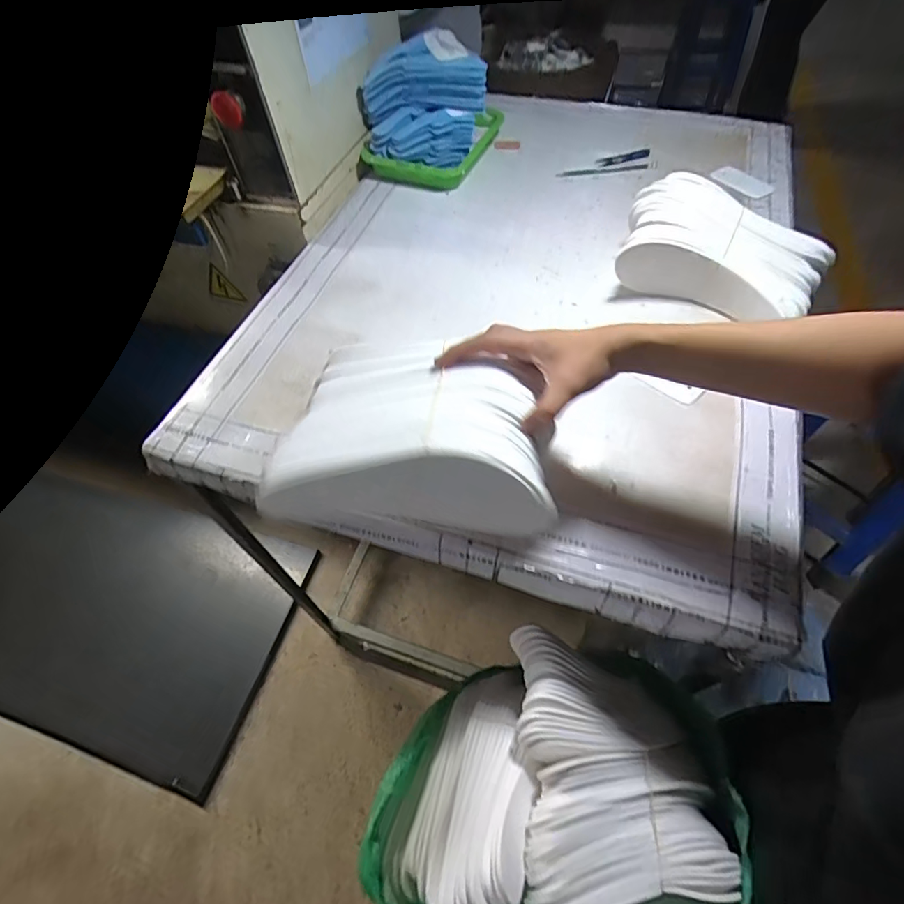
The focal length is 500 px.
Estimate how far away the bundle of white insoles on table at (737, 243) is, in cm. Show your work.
Opposite edges: (629, 211), (827, 271)
Physical size ≈ 27.2 cm
Size in pixels = √((827 - 629)² + (271 - 211)²) = 207 px
Depth = focal length · physical size / size in pixels = 500 · 27.2 / 207 = 65.7 cm
